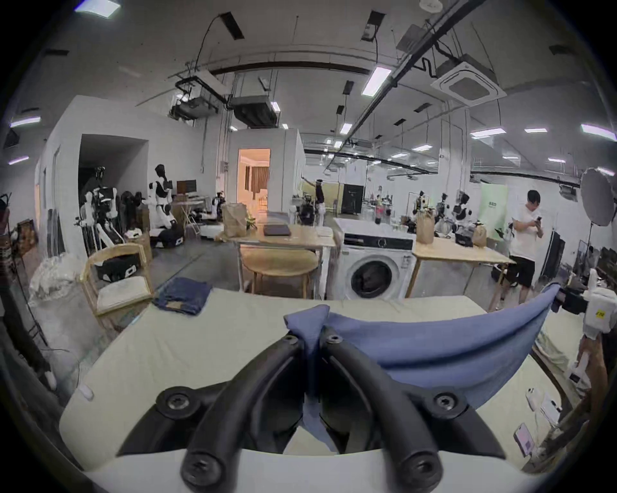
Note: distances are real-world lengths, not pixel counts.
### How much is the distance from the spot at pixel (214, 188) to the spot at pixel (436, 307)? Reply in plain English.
approx 598 centimetres

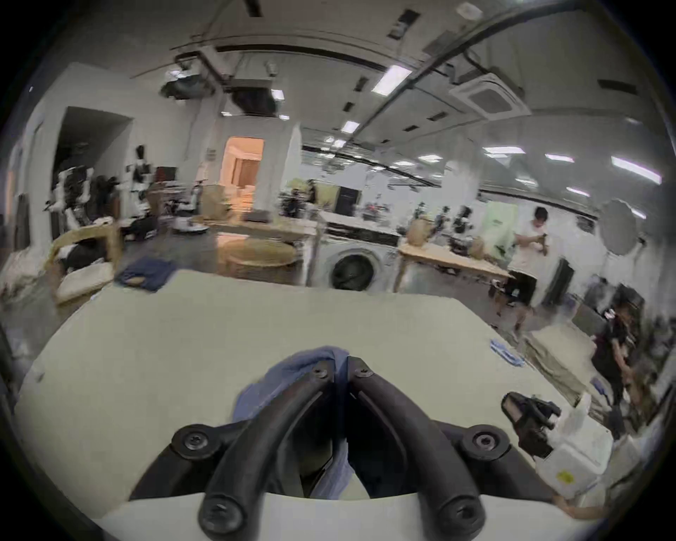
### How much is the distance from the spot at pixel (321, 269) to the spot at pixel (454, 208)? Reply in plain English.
approx 605 centimetres

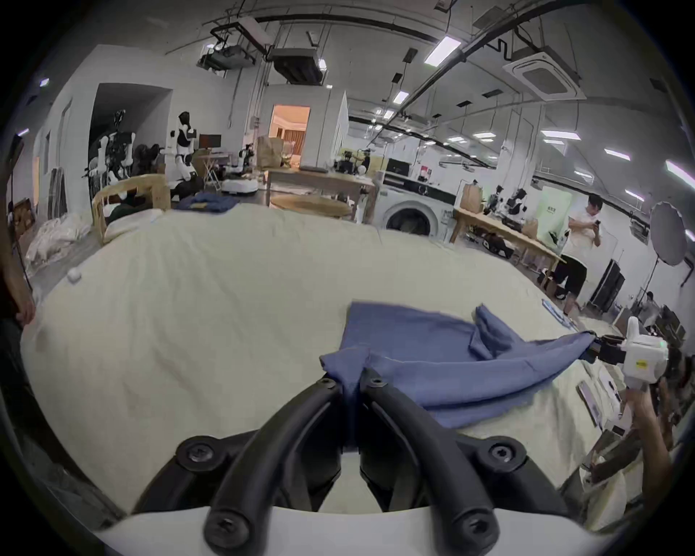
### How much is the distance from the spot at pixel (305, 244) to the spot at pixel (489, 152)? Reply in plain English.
approx 915 centimetres

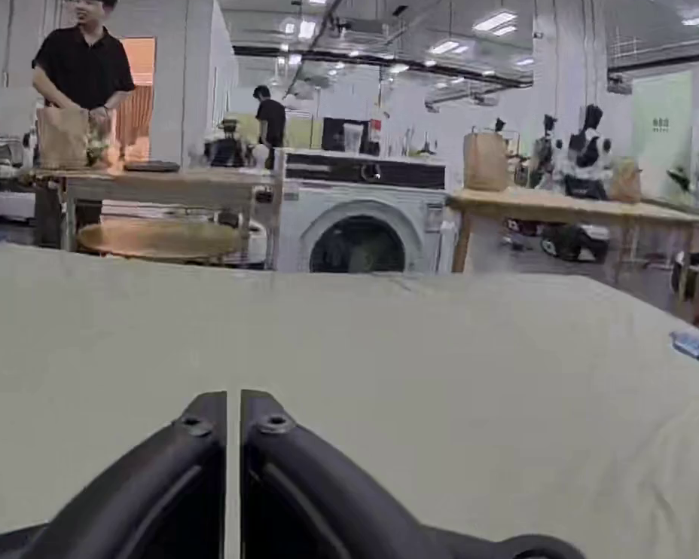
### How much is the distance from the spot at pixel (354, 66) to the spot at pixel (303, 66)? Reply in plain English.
approx 98 centimetres

